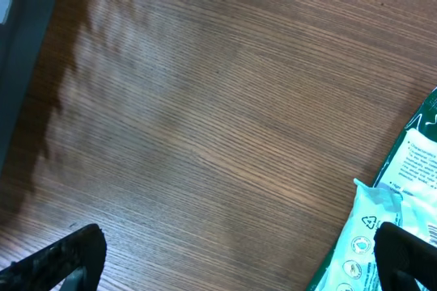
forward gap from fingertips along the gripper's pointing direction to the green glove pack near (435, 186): 95 mm
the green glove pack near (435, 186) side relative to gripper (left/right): Right
